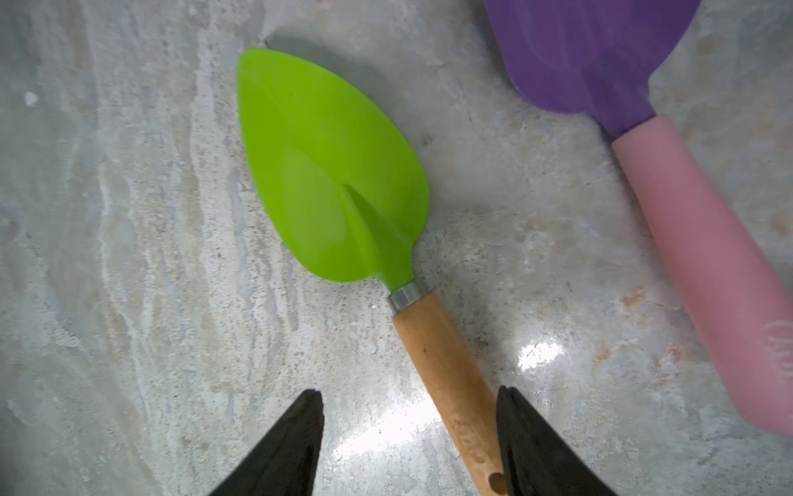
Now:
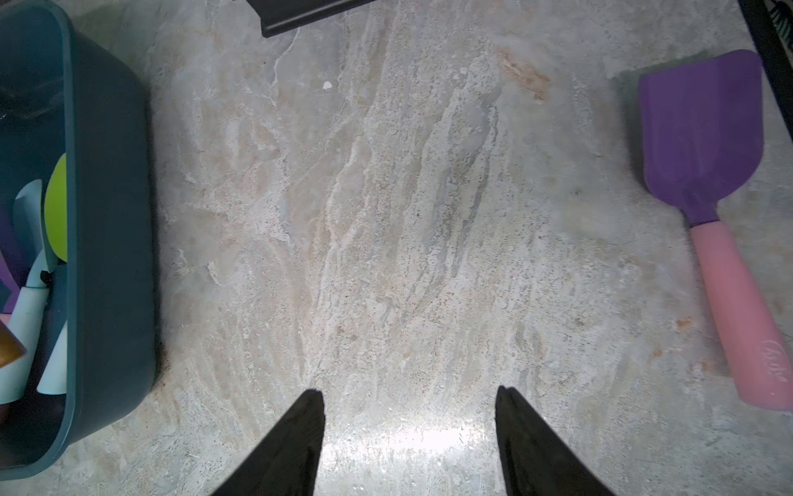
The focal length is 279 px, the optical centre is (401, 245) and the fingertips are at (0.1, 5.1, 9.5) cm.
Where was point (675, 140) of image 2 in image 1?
out of view
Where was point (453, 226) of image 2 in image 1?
[270, 256]
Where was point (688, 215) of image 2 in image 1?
[602, 122]
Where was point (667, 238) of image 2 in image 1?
[580, 170]
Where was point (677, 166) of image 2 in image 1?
[568, 37]
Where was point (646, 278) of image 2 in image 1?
[561, 247]
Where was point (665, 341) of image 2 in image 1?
[610, 334]
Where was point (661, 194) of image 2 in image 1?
[551, 99]
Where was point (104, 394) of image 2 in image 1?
out of view
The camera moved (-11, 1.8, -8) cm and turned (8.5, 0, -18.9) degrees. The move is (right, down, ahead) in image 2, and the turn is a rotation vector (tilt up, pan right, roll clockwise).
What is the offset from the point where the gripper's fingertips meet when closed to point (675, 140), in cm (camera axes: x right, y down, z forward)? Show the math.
Match in image 1: out of view, so can't triangulate
Depth by eye ≈ 18.9 cm
Right of the camera ≈ 18.6 cm
Down from the camera ≈ -6.7 cm
Offset = (right, down, depth) − fingertips = (18.6, -6.7, 18.9) − (0.1, 5.1, 9.5) = (18.5, -11.8, 9.4) cm
If I closed now, would that point be between the fingertips? no
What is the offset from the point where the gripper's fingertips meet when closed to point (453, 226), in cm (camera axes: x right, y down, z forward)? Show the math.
Match in image 1: (270, 256)
Lens distortion: small
Corrected for the turn = (270, 256) rotated by (-8.5, 0, 18.9) degrees = (266, 254)
Parallax in x = 266 − 453 = -187 px
Pixels from centre = 266 − 401 = -135 px
Depth = (focal length × move right − pixels from centre × move ahead) / parallax = (279 × (-11) − (-135) × (-8)) / (-187) = (-3069 − 1080) / (-187) = -4149 / (-187) = 22.2 cm
Right of the camera = (x − centre x) × depth / focal length = (453 − 401) × 22.2 / 279 = 4.1 cm
Down from the camera = (y − centre y) × depth / focal length = (226 − 245) × 22.2 / 279 = -1.5 cm
Offset = (right, down, depth) − fingertips = (4.1, -1.5, 22.2) − (0.1, 5.1, 9.5) = (4.0, -6.6, 12.7) cm
If I closed now, would that point be between the fingertips? no
